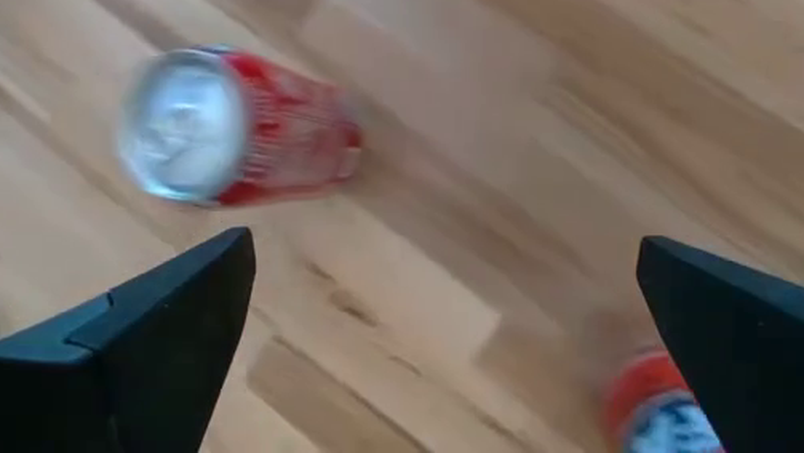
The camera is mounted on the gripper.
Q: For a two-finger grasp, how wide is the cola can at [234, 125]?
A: It's about 58 millimetres across.
